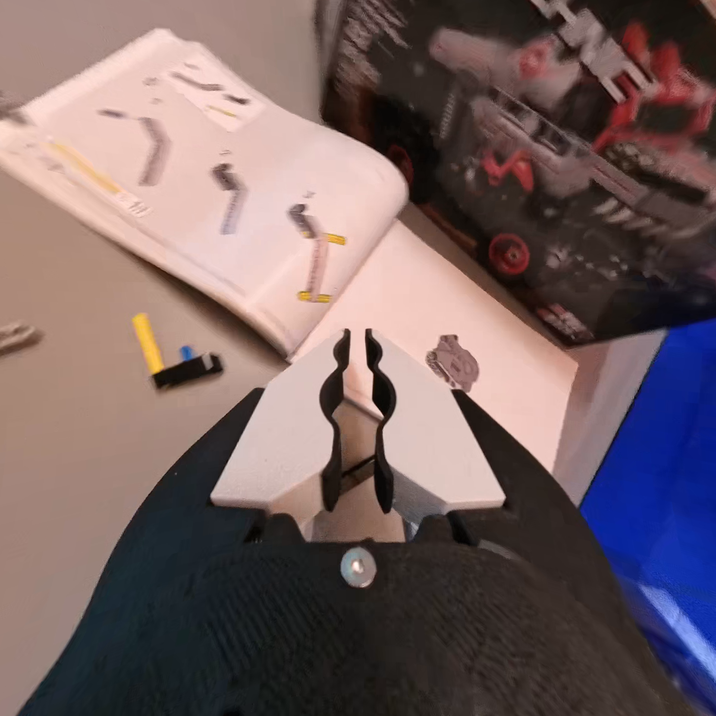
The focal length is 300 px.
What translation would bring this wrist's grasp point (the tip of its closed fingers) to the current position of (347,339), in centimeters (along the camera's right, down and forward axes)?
(-0.4, 0.7, -2.9)

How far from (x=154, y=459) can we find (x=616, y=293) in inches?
11.03

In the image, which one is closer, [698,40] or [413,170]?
[698,40]

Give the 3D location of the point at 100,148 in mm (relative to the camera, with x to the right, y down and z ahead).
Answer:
(-137, -111, 160)

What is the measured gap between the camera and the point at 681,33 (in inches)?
4.16

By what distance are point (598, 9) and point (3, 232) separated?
0.873 ft

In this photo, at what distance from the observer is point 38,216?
14.6 cm

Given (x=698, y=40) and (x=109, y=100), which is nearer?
(x=698, y=40)

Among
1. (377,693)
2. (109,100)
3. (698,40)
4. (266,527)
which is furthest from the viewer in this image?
(109,100)

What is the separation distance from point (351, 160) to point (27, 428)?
8.12 inches

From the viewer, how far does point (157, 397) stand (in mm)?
150

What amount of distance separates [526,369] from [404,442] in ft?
0.633

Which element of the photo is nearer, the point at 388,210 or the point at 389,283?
the point at 388,210

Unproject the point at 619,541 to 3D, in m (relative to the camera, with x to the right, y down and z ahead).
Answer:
(0.162, 0.114, 0.186)

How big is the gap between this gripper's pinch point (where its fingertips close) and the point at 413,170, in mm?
128

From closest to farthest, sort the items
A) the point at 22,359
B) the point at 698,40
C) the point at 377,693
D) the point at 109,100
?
1. the point at 377,693
2. the point at 698,40
3. the point at 22,359
4. the point at 109,100

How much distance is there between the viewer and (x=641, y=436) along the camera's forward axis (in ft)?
0.766

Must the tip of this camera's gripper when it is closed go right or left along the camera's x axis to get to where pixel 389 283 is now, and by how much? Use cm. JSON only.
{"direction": "right", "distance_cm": 2.1}

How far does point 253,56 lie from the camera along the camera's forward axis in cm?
20.2

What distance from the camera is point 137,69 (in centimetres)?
17.4

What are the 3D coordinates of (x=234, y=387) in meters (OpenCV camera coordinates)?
(-0.067, 0.016, 0.162)

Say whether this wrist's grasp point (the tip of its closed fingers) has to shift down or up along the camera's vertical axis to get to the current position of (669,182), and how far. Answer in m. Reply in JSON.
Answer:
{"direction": "up", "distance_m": 0.065}

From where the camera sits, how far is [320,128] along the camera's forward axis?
184mm

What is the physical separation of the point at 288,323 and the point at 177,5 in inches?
8.87

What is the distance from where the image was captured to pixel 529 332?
0.777 feet

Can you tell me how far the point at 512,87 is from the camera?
14.1cm

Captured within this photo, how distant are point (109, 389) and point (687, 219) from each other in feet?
0.944
